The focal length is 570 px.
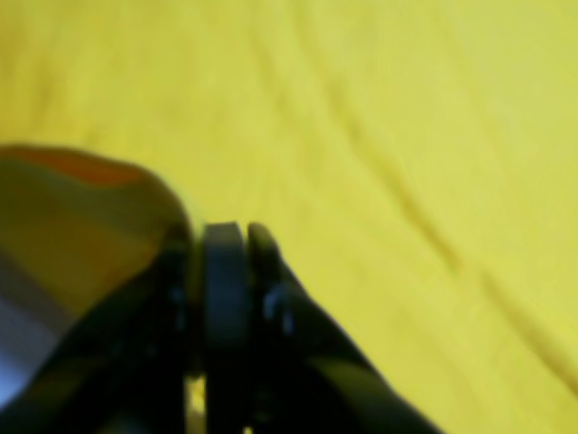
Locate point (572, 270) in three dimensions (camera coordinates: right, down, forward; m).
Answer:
(0.152, 0.030, 0.330)

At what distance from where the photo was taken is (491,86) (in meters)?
0.33

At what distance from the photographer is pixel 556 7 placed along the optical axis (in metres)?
0.39

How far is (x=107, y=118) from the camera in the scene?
8.05 inches

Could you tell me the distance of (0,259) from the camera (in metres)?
0.16

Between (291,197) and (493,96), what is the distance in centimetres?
15.1

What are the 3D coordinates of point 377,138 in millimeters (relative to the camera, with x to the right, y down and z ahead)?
(38, -34, 265)

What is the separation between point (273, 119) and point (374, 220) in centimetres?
6.3

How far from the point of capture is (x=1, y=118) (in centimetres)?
17.9

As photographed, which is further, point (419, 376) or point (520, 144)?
point (520, 144)

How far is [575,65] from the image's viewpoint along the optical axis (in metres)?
0.39

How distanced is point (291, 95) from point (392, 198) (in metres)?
0.07

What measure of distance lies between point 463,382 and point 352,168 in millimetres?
104

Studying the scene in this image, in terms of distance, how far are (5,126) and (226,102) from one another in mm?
87

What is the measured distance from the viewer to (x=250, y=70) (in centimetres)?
23.9

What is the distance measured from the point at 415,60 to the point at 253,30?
0.306 ft

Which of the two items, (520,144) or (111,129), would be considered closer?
(111,129)

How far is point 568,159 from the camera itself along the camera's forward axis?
0.36m

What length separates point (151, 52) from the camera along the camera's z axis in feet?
0.72

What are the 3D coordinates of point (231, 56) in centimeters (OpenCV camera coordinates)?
(-2.5, -6.5, 23.6)
